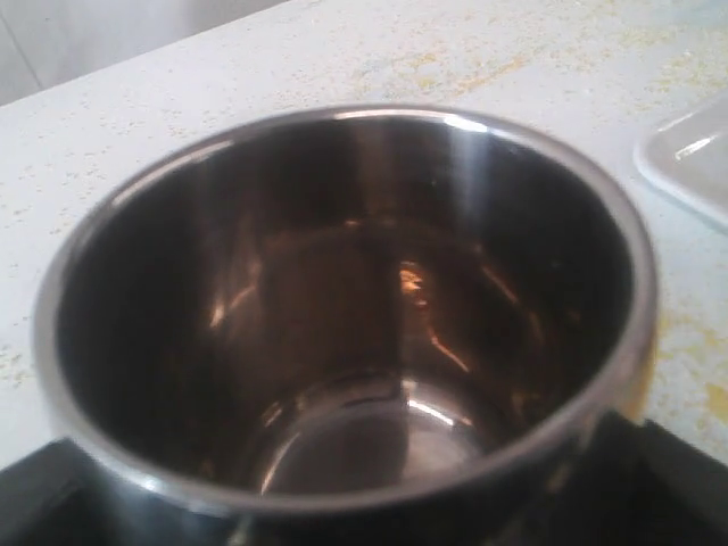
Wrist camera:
Is the separation between the surface at (397, 41) and the camera under 700 millimetres? -> Yes.
Give me the range from the camera to the surface at (659, 327). I need it in mm. Number only. -> 208
Hey, which is nearer the camera, the surface at (312, 104) or the surface at (656, 228)? -> surface at (656, 228)
